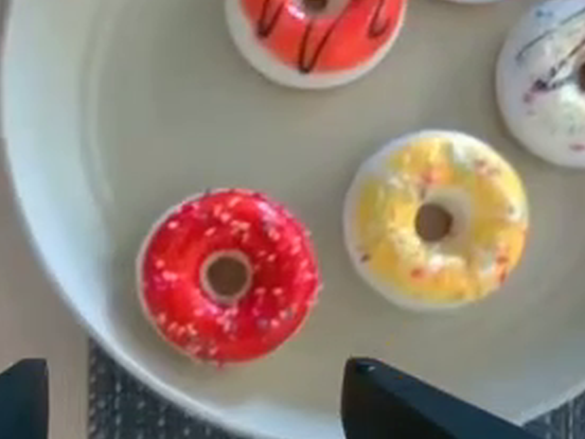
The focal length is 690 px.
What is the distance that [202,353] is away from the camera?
184 millimetres

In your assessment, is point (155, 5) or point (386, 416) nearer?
point (386, 416)

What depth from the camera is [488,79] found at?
0.724 ft

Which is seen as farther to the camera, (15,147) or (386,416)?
(15,147)

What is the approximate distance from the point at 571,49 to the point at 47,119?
0.471 ft

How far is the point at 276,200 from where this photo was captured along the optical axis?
211mm

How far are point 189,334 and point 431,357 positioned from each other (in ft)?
0.242

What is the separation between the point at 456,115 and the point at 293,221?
0.061 metres

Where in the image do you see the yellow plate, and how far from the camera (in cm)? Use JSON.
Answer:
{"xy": [107, 153], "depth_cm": 20.2}

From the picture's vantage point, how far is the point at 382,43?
0.673 ft

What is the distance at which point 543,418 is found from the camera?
220 mm

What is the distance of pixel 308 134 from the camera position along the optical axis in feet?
0.699

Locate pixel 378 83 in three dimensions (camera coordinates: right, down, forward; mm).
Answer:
(23, -39, 217)

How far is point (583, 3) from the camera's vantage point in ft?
0.686

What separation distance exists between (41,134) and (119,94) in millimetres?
28

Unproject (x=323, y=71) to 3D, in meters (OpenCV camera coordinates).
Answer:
(0.007, -0.041, 0.203)

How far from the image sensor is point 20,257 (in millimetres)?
204
